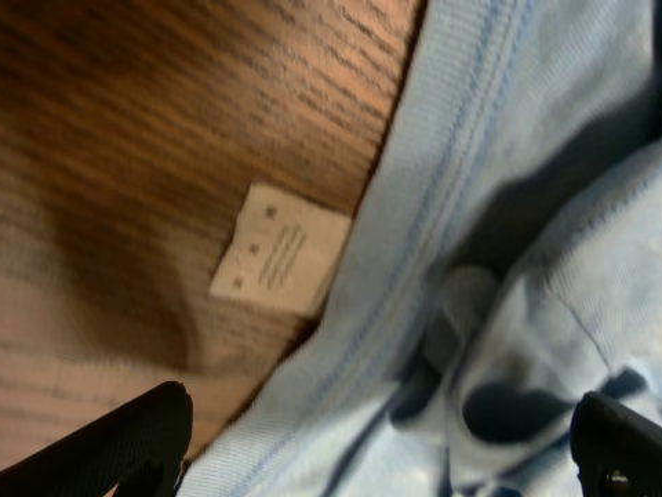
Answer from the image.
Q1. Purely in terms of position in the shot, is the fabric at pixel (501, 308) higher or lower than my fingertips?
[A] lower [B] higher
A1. B

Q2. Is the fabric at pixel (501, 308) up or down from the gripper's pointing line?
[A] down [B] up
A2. B

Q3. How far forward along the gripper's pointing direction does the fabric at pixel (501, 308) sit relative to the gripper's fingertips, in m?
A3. 0.006 m.

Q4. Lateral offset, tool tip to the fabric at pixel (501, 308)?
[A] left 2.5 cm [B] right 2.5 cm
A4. B

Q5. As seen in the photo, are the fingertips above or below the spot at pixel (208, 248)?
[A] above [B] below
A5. B

